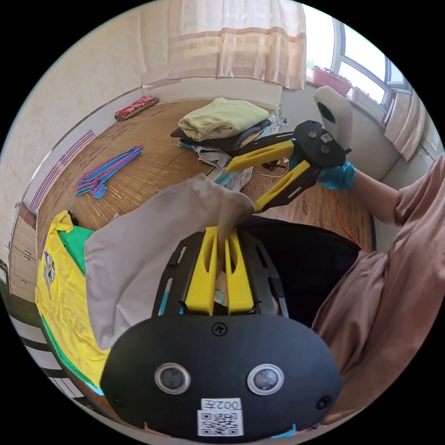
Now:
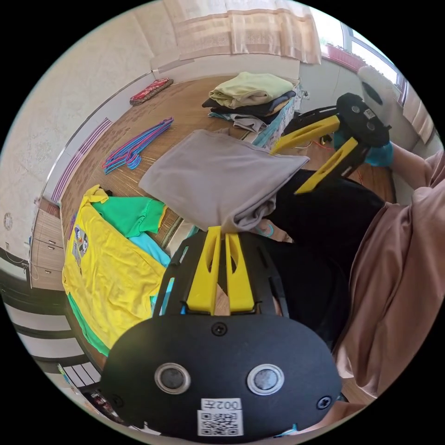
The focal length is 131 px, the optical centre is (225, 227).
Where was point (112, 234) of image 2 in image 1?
[73, 271]
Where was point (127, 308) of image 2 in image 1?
[91, 343]
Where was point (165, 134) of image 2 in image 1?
[133, 162]
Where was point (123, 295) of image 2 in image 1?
[87, 331]
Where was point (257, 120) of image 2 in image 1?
[224, 154]
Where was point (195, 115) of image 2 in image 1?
[166, 143]
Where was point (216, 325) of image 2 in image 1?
on the gripper
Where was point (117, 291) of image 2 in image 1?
[81, 326]
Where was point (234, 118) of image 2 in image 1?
[199, 152]
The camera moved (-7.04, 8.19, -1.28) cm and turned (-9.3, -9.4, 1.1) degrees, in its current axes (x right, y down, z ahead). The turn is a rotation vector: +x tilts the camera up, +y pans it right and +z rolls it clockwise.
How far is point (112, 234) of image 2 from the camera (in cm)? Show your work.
Same point in image 1: (73, 271)
Lens distortion: too large to triangulate
Estimated depth ~ 34.3 cm
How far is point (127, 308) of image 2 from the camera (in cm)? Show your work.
Same point in image 1: (91, 343)
Lens distortion: too large to triangulate
Estimated depth ~ 29.1 cm
